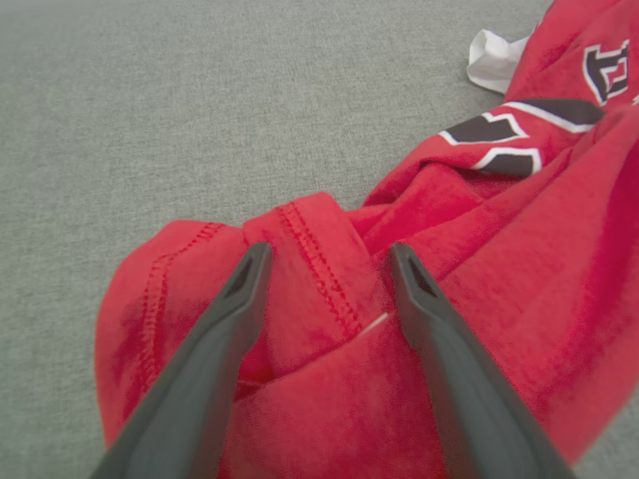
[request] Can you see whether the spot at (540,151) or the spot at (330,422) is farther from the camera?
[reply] spot at (540,151)
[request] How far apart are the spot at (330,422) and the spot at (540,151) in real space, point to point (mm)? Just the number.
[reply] 114
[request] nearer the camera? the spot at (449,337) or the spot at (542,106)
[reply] spot at (449,337)
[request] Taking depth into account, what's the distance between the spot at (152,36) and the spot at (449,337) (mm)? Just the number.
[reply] 243
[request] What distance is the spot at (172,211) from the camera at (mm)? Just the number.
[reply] 143
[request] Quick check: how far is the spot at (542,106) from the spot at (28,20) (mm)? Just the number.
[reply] 338
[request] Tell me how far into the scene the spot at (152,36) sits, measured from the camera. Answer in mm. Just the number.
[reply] 205
